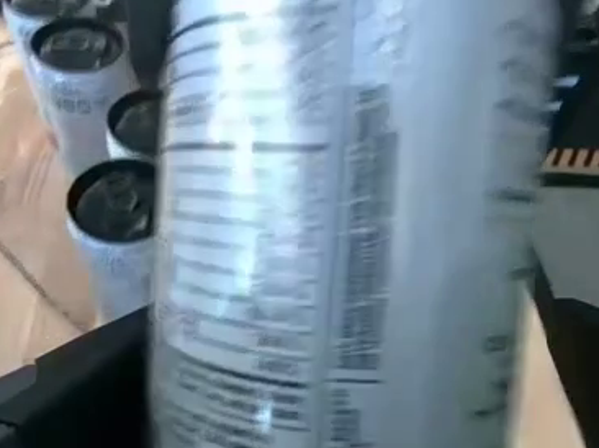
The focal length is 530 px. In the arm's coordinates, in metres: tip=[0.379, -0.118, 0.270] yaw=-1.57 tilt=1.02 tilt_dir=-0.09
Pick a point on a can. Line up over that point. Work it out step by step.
Can: at (324, 228)
Where the gripper would land: (376, 323)
Error right in the picture ≈ -0.018 m
Error up in the picture ≈ -0.016 m (as if seen from straight overhead; perspective puts the point's pixel above the landing spot)
Picture right, in the arm's axes = (cos(yaw), sin(yaw)) = (cos(-1.57), sin(-1.57)) = (0.001, -1.000)
Picture up, in the arm's axes = (-sin(yaw), cos(yaw)) = (1.000, 0.001)
Move = error right × picture right + error up × picture up = -0.018 × (0.001, -1.000) + (-0.016) × (1.000, 0.001) = (-0.016, 0.018) m
New position = tip + move = (0.379, -0.118) + (-0.016, 0.018) = (0.363, -0.100) m
Distance to move = √((-0.016)² + 0.018²) = 0.024 m
Lined up already (within 0.02 m)? 0.024 ≥ 0.02, so no
